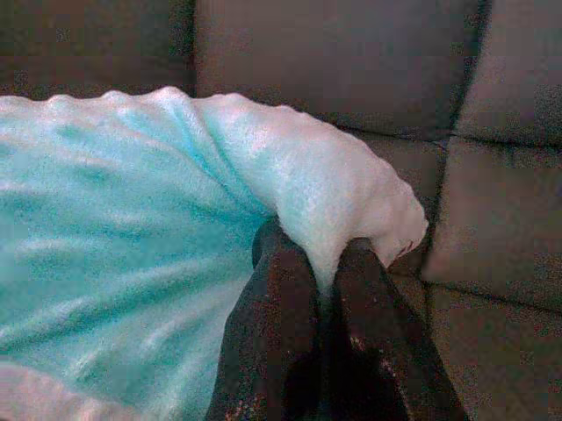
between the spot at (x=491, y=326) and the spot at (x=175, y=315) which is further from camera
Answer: spot at (x=491, y=326)
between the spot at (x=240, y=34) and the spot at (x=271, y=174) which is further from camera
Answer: spot at (x=240, y=34)
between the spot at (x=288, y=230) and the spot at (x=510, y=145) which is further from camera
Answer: spot at (x=510, y=145)
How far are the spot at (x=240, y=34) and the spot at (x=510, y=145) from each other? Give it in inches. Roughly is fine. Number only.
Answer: 19
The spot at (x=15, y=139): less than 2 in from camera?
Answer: no
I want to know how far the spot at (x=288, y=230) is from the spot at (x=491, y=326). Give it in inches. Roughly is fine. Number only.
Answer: 23
